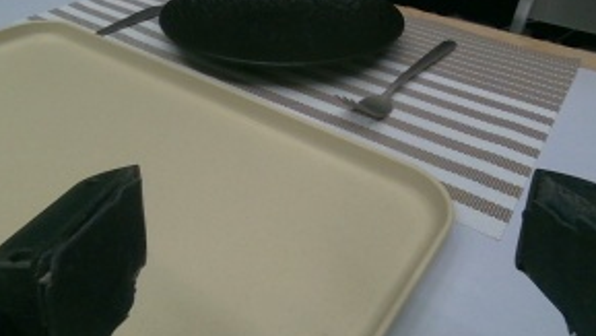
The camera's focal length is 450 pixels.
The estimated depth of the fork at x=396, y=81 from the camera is 34 centimetres.
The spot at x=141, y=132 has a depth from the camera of 27 centimetres.
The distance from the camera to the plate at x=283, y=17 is 41 centimetres.
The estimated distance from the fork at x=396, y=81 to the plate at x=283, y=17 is 14 centimetres.
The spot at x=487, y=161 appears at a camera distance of 27 centimetres.
